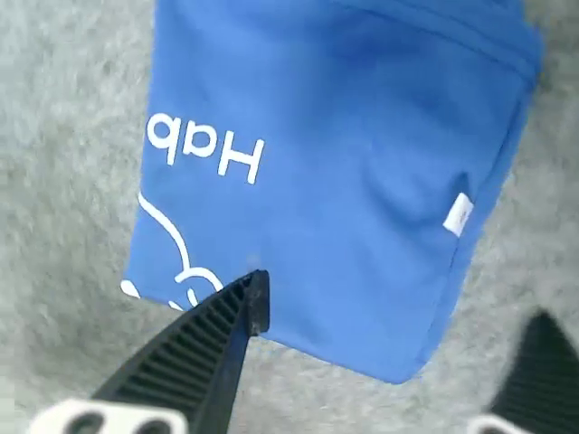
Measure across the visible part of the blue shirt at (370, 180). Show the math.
Actual span: about 16.6 cm
Edges: (143, 153), (497, 196)
Span in the image = sqrt((497 - 143)^2 + (196 - 153)^2) = 357 px
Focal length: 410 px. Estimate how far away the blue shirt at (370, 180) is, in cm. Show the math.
Depth = focal length * actual span / span in the image = 410 * 16.6 / 357 = 19.1 cm
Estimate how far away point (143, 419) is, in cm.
7.2
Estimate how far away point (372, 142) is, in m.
0.181
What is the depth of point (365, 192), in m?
0.188
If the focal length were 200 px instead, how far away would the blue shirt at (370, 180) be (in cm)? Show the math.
Depth = focal length * actual span / span in the image = 200 * 16.6 / 357 = 9.3 cm
